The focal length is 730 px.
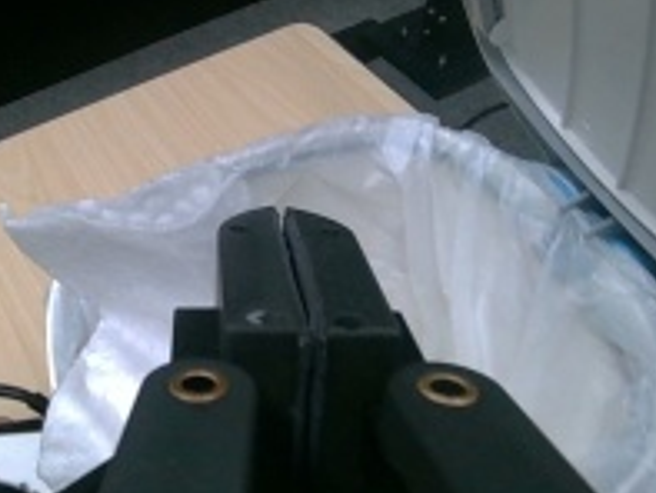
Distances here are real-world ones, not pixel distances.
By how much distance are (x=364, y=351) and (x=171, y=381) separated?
2.1cm

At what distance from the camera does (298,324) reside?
0.261 ft

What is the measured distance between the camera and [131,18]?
145.7 cm

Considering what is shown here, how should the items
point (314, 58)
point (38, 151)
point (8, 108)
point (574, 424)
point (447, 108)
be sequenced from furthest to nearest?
point (447, 108) > point (8, 108) > point (314, 58) > point (38, 151) > point (574, 424)

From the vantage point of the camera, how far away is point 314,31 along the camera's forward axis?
78.0 cm

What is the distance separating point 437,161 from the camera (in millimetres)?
334

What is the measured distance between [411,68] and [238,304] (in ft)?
5.88

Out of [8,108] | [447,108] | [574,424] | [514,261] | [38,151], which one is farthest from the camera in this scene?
[447,108]

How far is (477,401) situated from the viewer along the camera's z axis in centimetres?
7.2

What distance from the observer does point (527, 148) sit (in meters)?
1.71

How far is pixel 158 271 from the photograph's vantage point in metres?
0.15

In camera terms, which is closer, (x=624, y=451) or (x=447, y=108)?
(x=624, y=451)

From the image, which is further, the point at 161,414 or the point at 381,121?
the point at 381,121

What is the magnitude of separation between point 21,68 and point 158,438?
1.47m

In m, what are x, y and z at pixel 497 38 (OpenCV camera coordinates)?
(0.066, -0.083, 0.300)

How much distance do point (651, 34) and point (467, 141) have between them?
0.11 meters

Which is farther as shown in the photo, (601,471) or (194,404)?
(601,471)

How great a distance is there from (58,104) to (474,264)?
143.4cm

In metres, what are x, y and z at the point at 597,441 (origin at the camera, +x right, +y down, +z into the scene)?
(0.090, 0.066, 0.268)

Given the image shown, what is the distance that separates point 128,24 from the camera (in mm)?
1461

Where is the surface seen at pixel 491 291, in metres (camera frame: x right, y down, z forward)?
(0.070, 0.020, 0.340)

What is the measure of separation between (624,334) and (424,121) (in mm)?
120

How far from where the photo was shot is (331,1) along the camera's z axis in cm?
192.9
